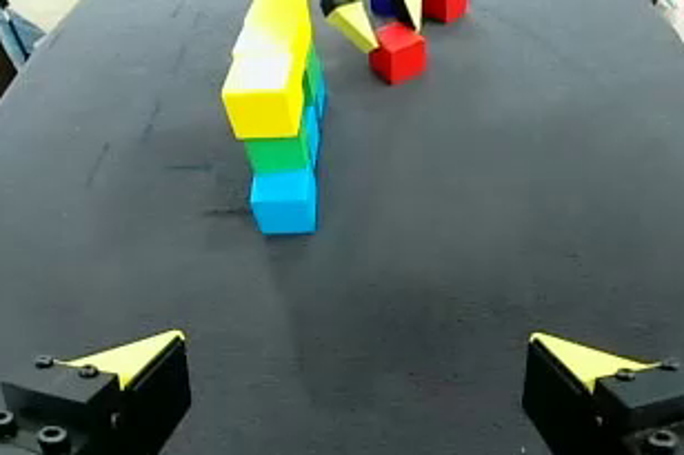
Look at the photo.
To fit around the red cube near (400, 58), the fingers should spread 0.04 m.
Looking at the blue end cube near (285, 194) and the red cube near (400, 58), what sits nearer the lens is the blue end cube.
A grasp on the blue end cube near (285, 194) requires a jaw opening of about 0.03 m.
